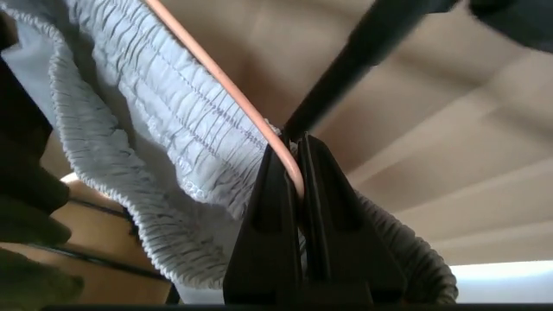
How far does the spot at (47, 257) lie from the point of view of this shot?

around 85.7 cm

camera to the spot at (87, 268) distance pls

around 87.7 cm

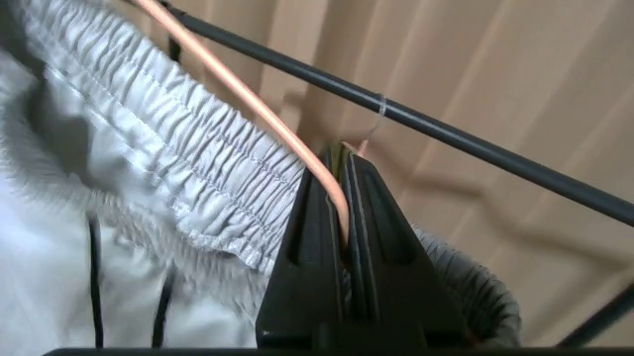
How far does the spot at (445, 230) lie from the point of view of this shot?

around 66.6 cm

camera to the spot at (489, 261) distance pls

around 65.4 cm

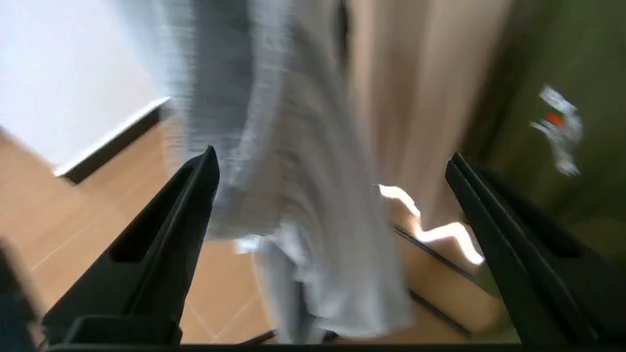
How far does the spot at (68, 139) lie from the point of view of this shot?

around 138.4 cm

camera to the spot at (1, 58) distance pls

around 108.1 cm

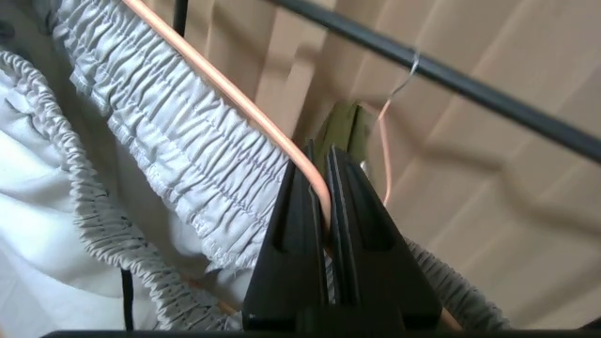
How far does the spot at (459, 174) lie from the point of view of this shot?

around 58.2 cm

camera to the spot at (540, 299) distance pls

around 64.3 cm

